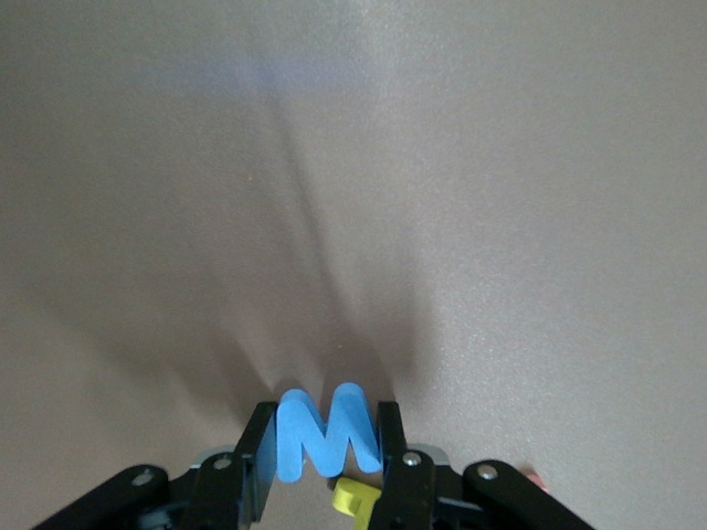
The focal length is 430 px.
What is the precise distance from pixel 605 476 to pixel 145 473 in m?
0.16

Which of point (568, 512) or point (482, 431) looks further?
point (482, 431)

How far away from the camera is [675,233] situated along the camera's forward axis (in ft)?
0.49

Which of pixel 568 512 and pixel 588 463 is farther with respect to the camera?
pixel 588 463

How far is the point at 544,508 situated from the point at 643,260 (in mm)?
100

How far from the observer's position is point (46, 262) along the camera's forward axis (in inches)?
5.92

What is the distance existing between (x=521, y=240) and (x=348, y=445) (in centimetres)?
9.6

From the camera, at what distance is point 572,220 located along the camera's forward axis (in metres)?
0.15

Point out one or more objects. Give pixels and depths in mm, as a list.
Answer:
- small yellow letter (352, 499): 154 mm

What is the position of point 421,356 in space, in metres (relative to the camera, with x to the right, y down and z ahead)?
(0.024, 0.032, 0.156)

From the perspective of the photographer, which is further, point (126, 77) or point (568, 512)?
point (126, 77)

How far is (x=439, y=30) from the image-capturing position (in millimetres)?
140

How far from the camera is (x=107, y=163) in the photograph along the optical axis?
146mm

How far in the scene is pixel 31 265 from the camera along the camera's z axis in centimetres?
15.1

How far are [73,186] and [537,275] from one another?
0.17 metres

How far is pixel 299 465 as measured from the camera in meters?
0.15

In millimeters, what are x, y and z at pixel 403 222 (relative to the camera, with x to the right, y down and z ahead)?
(17, -15, 149)

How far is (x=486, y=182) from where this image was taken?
0.15 metres
